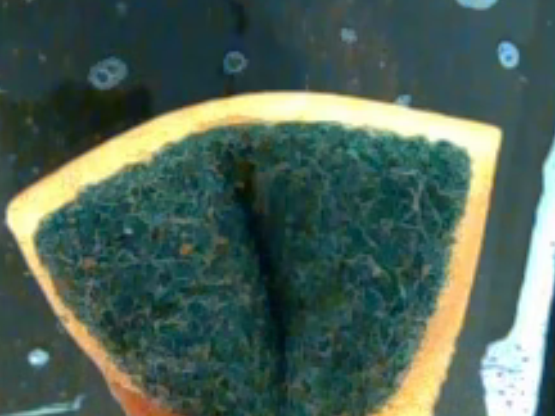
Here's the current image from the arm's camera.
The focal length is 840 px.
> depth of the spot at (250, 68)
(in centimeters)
17.5 cm
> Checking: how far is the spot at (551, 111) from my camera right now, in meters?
0.192 m
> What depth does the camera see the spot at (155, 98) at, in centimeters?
17.0 cm
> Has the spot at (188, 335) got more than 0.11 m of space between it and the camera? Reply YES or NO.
NO
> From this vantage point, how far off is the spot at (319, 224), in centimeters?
8.8 cm
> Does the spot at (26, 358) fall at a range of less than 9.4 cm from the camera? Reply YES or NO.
NO
